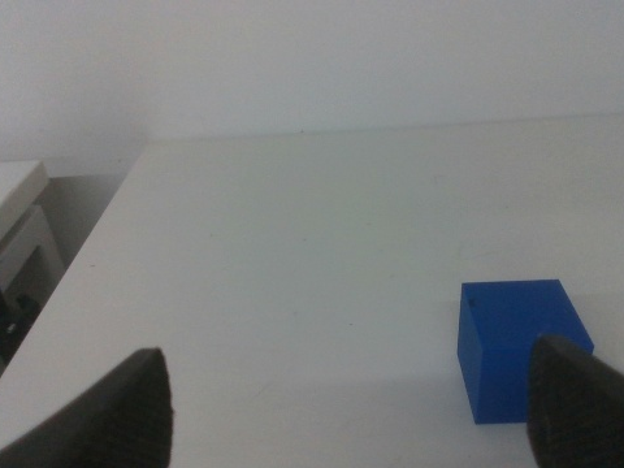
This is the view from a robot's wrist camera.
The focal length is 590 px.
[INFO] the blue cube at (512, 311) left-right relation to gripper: right
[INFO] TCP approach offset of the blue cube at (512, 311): 6.2 inches
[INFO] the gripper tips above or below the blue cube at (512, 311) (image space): below
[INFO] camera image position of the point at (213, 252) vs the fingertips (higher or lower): higher
